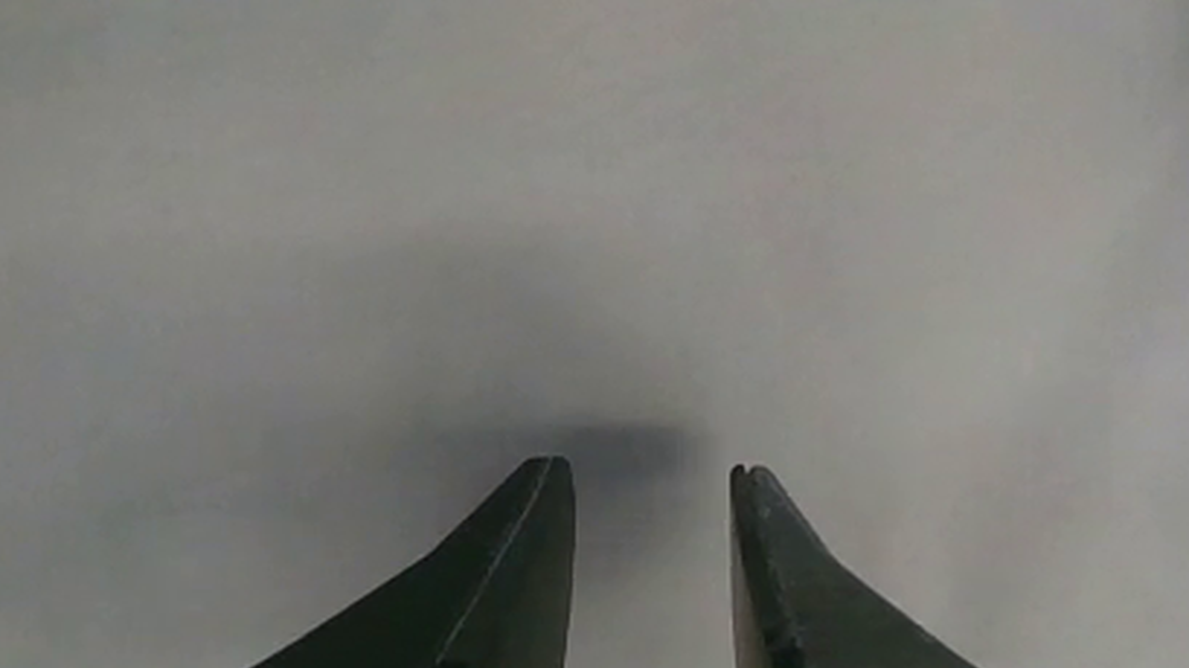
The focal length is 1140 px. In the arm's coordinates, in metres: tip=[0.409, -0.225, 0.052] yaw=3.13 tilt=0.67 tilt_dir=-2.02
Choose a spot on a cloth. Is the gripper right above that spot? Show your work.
Cloth: pixel (373, 47)
Spot straight below the gripper: (582, 397)
Gap right in the image ≈ -0.029 m
Gap up in the image ≈ 0.055 m
Image right, in the arm's axes = (cos(yaw), sin(yaw)) = (cos(3.13), sin(3.13)) = (-1.000, 0.012)
Image up, in the arm's axes = (-sin(yaw), cos(yaw)) = (-0.012, -1.000)
Move = gap right × image right + gap up × image up = -0.029 × (-1.000, 0.012) + 0.055 × (-0.012, -1.000) = (0.028, -0.055) m
Target = tip + move = (0.409, -0.225) + (0.028, -0.055) = (0.437, -0.280) m
Distance to move = √(0.028² + (-0.055)²) = 0.062 m
Lined up (within 0.02 m)? 0.062 ≥ 0.02, so no
